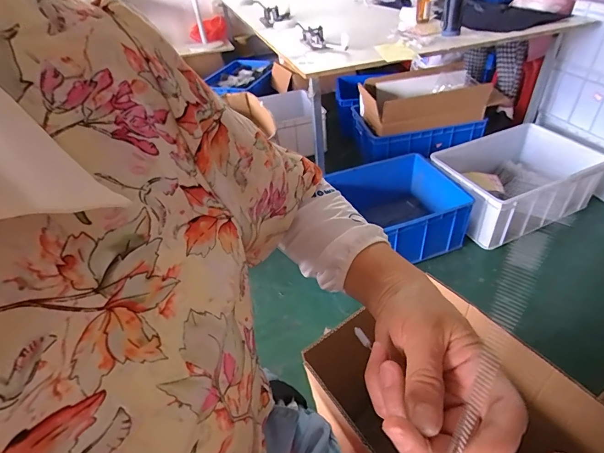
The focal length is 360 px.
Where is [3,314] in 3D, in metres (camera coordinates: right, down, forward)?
(-0.106, 0.031, 0.137)

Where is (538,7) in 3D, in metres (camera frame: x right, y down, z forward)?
(1.077, -0.995, 1.534)

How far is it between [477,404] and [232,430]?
0.129 m

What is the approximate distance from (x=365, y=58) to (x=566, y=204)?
1.029 metres

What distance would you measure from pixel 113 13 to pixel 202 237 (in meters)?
0.127

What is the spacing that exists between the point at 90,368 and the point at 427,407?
16.2cm

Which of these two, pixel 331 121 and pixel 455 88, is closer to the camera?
pixel 455 88

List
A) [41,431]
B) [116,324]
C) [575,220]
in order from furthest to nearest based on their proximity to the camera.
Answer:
[575,220] → [116,324] → [41,431]

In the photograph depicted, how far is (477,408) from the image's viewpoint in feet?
0.571

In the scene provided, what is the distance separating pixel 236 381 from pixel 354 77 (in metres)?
2.095

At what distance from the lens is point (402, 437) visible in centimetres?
17.3

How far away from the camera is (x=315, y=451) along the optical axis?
33.7 centimetres

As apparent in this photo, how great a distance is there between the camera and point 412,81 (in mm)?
1695

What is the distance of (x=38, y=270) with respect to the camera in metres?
0.147

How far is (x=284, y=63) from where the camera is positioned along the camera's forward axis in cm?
235.3

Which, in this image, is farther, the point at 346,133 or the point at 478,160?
the point at 346,133

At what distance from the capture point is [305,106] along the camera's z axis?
221.2cm

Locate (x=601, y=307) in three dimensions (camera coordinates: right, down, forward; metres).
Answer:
(1.132, 0.307, 1.260)

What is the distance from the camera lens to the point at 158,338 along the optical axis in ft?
0.578

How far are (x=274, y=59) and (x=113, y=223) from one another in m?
2.583

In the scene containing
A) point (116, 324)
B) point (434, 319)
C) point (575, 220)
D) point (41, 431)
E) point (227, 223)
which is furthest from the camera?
point (575, 220)

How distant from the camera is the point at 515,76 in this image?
1623mm

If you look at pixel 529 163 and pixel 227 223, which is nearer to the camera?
pixel 227 223
